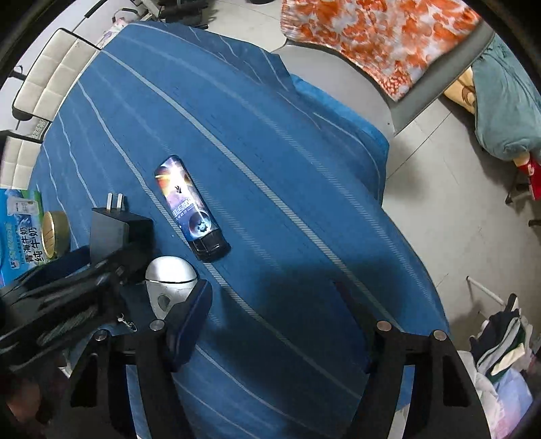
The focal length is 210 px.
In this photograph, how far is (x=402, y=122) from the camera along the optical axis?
353mm

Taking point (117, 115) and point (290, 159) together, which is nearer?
point (290, 159)

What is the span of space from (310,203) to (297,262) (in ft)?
0.131

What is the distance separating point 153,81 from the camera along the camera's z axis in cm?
14.6

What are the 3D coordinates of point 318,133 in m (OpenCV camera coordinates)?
(0.037, -0.071, 0.137)

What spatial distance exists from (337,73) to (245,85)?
415 mm

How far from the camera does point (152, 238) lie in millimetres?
152

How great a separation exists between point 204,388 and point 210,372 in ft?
0.095

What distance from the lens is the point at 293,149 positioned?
5.18 inches

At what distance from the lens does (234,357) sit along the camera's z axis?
0.483ft

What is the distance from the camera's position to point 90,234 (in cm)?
13.1

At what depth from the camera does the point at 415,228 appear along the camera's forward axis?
2.518 feet

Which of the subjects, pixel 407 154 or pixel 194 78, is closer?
pixel 194 78

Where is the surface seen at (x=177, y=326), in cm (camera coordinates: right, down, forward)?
(-3.6, 3.8, 7.0)

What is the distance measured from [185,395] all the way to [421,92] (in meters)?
0.611

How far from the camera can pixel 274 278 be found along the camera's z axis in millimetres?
138

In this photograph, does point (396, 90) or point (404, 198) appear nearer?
point (396, 90)

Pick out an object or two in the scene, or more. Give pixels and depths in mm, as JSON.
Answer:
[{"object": "white earbud case", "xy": [169, 280], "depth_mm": 133}, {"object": "blue striped tabletop", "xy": [271, 152], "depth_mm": 134}]
